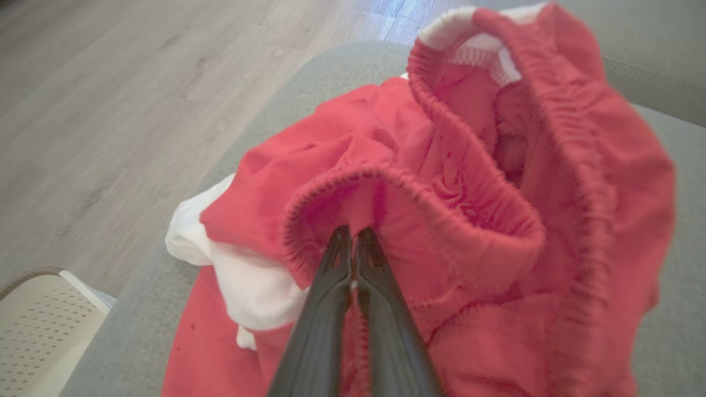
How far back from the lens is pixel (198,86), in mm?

779 mm

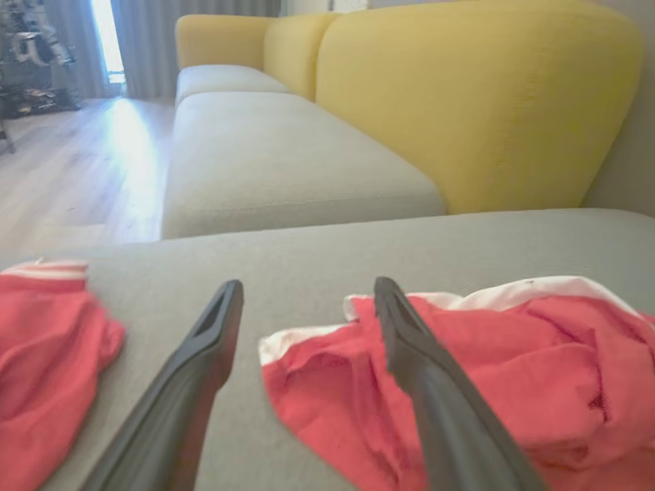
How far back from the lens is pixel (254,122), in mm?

937 mm

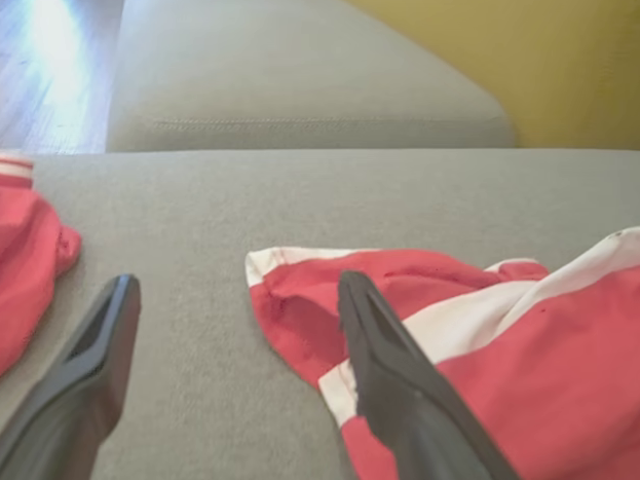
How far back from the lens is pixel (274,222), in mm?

348 mm

